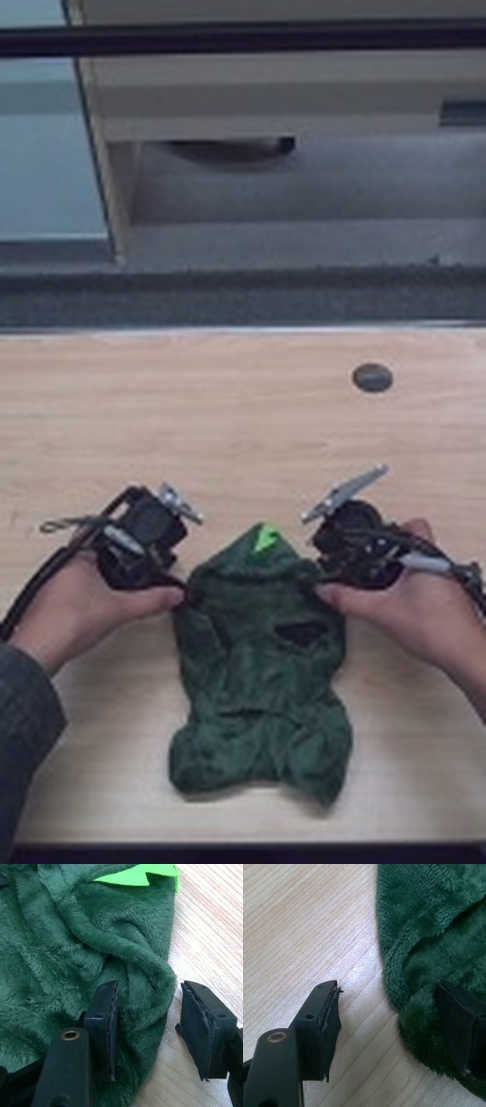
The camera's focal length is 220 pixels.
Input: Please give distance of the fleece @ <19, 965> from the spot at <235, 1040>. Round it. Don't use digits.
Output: nine centimetres
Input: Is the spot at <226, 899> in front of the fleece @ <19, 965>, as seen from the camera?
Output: no
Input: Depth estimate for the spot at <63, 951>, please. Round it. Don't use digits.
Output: ten centimetres
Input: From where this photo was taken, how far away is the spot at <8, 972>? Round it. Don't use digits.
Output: ten centimetres
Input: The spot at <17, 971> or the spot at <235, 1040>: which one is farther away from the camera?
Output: the spot at <17, 971>
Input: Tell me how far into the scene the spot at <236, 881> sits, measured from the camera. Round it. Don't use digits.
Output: twelve centimetres
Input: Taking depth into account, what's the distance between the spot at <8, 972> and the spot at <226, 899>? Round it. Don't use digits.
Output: twelve centimetres
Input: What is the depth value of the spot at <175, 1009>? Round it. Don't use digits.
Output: ten centimetres
